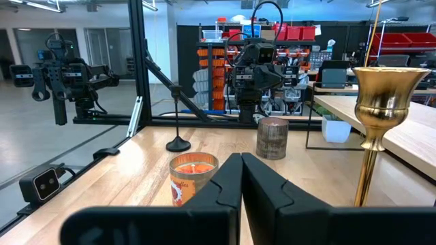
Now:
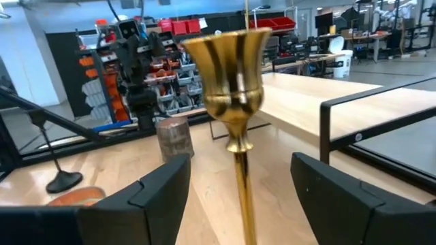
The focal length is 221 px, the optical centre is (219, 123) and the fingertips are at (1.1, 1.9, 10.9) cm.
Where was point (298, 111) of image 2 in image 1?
[421, 142]
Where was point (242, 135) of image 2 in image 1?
[378, 138]
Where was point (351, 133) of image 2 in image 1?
out of view
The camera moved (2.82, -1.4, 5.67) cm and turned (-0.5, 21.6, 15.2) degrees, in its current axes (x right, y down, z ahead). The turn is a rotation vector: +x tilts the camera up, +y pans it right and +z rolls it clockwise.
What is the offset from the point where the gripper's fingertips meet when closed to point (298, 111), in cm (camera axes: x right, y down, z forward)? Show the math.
In image 1: (421, 142)
Lens distortion: small
Without the rotation = (421, 142) rotated by (0.5, -21.6, -15.2) degrees = (302, 103)
Disparity in y = 103 - 111 = -8 px, too small to triangulate
Depth by eye ≈ 27.2 cm
Right of the camera = (x - centre x) · depth / focal length = (298 - 219) · 27.2 / 221 = 9.7 cm
Down from the camera = (y - centre y) · depth / focal length = (111 - 123) · 27.2 / 221 = -1.5 cm
From the fingertips = (right, down, depth) - fingertips = (9.7, -1.5, 27.2) - (1.1, 1.9, 10.9) = (8.6, -3.4, 16.3) cm
Between the fingers? no
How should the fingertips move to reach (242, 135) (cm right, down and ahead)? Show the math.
In image 1: (378, 138)
Lens distortion: small, but the parallax is too slight for a reliable depth
Depth by eye ≈ 9.0 cm
Right of the camera = (x - centre x) · depth / focal length = (242 - 219) · 9.0 / 221 = 0.9 cm
Down from the camera = (y - centre y) · depth / focal length = (135 - 123) · 9.0 / 221 = 0.5 cm
From the fingertips = (right, down, depth) - fingertips = (0.9, 0.5, 9.0) - (1.1, 1.9, 10.9) = (-0.2, -1.4, -1.9) cm
Between the fingers? no
